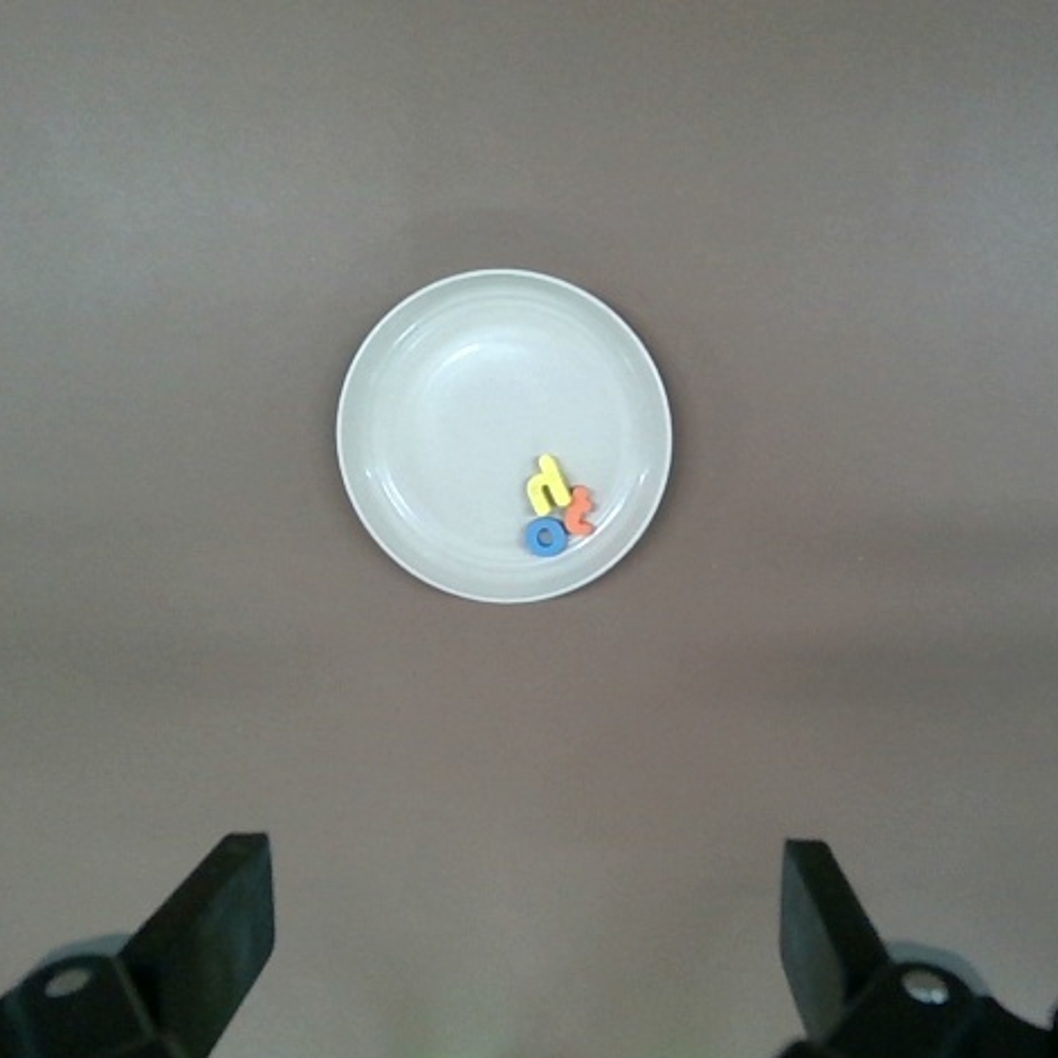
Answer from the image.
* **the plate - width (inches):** 7.8
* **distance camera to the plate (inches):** 20.6
